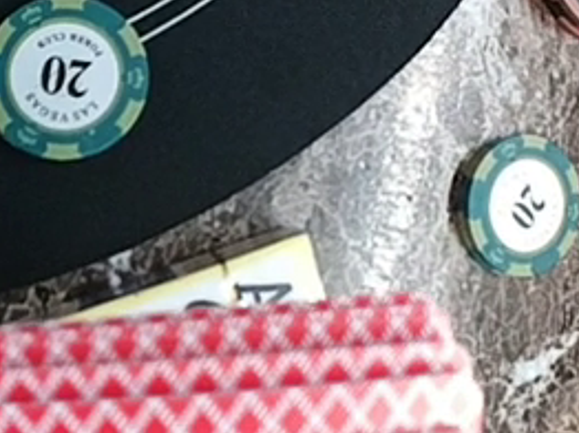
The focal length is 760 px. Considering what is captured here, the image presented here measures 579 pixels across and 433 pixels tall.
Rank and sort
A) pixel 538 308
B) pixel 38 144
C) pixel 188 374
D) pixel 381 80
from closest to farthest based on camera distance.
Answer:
1. pixel 188 374
2. pixel 38 144
3. pixel 381 80
4. pixel 538 308

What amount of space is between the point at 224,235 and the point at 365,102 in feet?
0.169

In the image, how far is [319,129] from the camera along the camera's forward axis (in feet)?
0.640

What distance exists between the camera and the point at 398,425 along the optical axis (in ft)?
0.215

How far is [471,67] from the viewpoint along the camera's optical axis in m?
0.209

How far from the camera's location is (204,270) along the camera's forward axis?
0.173 meters

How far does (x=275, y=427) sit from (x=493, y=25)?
175 millimetres

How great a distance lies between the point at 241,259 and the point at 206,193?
0.023m

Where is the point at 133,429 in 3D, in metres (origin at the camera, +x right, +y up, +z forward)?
(-0.013, -0.018, 0.060)

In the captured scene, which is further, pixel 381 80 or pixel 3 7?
pixel 381 80

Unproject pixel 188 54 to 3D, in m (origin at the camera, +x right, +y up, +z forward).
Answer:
(-0.024, 0.040, 0.184)

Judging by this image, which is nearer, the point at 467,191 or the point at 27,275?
the point at 27,275

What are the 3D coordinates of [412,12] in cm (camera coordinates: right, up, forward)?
(3.4, 5.5, 20.0)

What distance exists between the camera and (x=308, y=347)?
0.067m

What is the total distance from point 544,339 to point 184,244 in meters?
0.114

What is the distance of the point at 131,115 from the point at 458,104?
0.091 meters

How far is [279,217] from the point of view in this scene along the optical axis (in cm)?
19.7

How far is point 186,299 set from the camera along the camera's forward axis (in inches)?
6.75

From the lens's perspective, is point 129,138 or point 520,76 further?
point 520,76

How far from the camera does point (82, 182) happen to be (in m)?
0.179

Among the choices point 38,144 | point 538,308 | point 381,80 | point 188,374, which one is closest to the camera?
point 188,374

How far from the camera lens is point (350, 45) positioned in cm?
19.6

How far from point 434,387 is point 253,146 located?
5.12 inches
